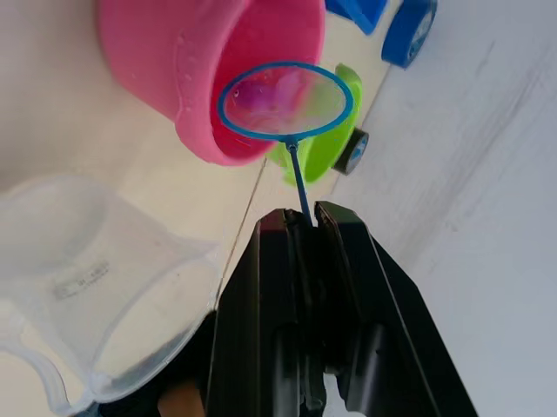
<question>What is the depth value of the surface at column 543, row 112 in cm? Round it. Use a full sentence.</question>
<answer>The distance from the camera to the surface at column 543, row 112 is 60 centimetres.</answer>
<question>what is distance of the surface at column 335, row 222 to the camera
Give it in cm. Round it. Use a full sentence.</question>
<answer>The range from the camera to the surface at column 335, row 222 is 7 centimetres.</answer>
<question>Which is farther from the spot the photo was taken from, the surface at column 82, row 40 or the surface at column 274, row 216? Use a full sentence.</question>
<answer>Of the two, the surface at column 82, row 40 and the surface at column 274, row 216, the farther is the surface at column 82, row 40.</answer>
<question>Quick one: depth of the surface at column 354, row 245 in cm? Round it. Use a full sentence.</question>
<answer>The photo places the surface at column 354, row 245 at a depth of 7 centimetres.</answer>
